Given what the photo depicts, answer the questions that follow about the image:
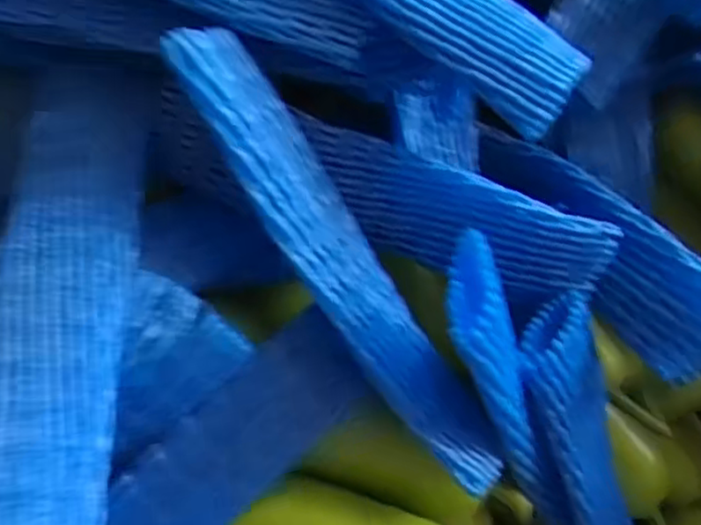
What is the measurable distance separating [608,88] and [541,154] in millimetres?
54

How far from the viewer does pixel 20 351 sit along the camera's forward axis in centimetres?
26.7

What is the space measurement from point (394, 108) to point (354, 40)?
66 millimetres

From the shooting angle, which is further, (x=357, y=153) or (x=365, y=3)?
(x=357, y=153)

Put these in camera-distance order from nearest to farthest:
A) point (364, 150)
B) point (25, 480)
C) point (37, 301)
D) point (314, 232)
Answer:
point (25, 480) → point (37, 301) → point (314, 232) → point (364, 150)

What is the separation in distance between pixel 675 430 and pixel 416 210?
0.30 metres

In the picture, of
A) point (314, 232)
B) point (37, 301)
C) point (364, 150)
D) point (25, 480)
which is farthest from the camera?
point (364, 150)

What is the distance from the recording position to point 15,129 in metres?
0.32

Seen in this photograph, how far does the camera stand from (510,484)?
36.4cm

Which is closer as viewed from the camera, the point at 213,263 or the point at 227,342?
the point at 227,342

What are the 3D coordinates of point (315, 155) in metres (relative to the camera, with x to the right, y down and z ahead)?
(-0.017, -0.052, 0.333)

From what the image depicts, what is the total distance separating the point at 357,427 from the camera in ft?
1.16

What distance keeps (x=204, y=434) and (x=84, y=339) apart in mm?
72

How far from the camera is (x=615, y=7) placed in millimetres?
385

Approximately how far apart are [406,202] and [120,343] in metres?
0.15

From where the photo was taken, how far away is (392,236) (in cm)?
35.3

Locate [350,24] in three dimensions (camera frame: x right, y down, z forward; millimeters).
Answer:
(0, -109, 316)

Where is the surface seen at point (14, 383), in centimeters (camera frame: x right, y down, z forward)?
(-12.6, 4.6, 26.0)

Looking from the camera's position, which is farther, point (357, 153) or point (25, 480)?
point (357, 153)

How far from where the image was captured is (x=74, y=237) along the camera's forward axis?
11.60 inches

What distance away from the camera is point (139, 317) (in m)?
0.29

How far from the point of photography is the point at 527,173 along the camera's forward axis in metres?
0.39

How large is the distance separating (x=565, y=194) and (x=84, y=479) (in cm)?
27.7
